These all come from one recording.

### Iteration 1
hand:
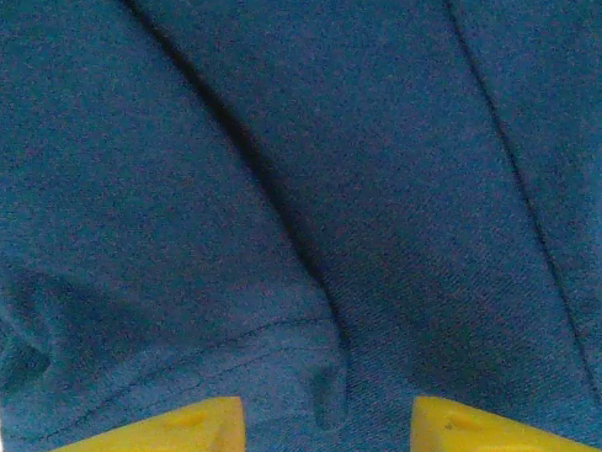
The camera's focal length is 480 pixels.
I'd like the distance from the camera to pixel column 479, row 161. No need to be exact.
8 centimeters

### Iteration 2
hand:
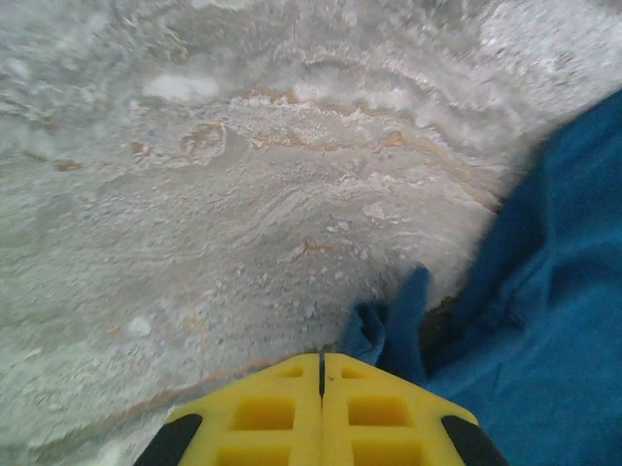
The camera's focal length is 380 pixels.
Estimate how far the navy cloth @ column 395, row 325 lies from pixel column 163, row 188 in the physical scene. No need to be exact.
12 centimeters
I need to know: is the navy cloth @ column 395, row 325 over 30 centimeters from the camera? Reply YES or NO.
NO
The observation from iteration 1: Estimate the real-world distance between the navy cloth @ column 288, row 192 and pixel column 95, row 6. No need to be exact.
4 centimeters
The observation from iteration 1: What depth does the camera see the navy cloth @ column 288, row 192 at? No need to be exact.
9 centimeters

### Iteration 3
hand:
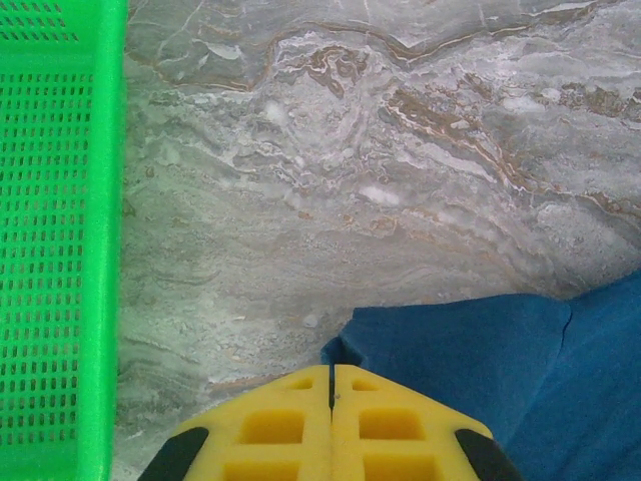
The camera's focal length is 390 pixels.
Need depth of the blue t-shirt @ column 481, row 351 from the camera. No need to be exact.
28 centimeters
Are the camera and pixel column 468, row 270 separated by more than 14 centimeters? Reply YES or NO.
YES

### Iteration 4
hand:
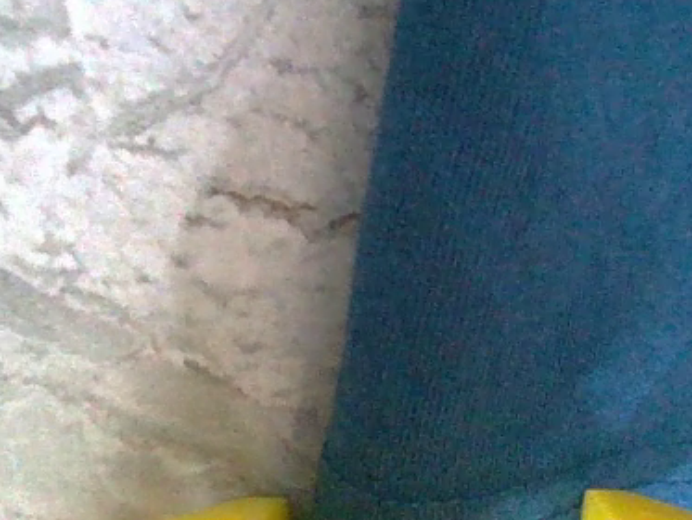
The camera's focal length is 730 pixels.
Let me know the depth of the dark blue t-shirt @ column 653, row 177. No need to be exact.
7 centimeters
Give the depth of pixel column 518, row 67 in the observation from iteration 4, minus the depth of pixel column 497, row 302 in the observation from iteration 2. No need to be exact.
-11 centimeters
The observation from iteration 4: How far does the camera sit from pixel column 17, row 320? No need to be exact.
7 centimeters
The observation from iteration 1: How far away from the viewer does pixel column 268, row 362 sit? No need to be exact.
10 centimeters
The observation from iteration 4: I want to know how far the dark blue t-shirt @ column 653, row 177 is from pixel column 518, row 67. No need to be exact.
2 centimeters
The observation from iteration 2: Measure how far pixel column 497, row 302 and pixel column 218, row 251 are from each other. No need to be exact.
13 centimeters
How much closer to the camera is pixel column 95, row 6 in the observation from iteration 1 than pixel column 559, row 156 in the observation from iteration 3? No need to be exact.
26 centimeters
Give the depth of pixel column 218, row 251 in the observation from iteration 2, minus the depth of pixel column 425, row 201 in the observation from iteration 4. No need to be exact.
11 centimeters
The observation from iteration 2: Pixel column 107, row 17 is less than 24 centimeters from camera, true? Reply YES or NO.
YES
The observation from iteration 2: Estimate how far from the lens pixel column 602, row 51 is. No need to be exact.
17 centimeters
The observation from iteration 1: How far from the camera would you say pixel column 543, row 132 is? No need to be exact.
8 centimeters
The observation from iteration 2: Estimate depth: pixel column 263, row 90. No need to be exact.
17 centimeters
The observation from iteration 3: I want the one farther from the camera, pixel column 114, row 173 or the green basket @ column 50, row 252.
The green basket @ column 50, row 252
